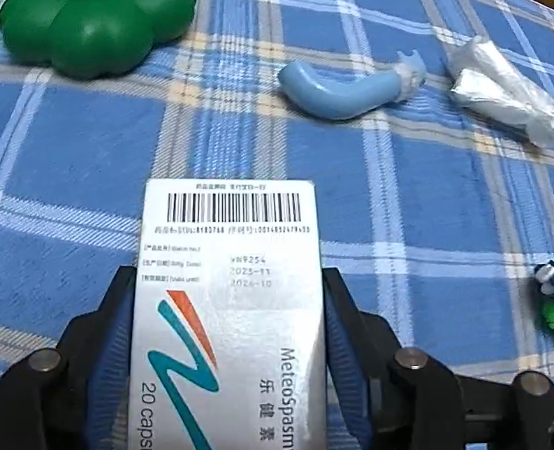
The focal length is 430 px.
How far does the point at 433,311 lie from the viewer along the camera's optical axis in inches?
6.10

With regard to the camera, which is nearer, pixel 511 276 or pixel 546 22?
pixel 511 276

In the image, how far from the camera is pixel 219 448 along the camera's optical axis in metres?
0.092

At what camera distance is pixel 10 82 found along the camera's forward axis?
6.15 inches

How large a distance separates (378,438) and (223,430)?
0.132 feet

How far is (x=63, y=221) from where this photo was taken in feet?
0.454

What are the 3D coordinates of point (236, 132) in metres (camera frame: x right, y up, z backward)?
(-0.016, 0.037, -0.171)

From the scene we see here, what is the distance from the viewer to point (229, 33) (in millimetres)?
196

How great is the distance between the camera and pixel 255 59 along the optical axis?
0.629ft

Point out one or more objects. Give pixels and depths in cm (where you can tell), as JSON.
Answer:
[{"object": "crinkled clear plastic wrapper", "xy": [504, 96]}, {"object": "blue plaid tablecloth", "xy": [28, 152], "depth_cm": 14.5}]

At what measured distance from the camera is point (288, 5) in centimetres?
21.6

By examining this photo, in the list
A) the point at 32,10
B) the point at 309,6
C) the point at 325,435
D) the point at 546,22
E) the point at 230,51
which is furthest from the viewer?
the point at 546,22

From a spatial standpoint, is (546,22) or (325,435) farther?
(546,22)

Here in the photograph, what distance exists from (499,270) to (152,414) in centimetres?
14.9

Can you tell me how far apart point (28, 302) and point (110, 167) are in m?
0.059

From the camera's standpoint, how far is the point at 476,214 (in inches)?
7.09

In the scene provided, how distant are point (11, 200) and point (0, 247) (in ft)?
0.062

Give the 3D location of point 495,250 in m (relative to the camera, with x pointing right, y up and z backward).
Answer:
(0.097, -0.014, -0.173)
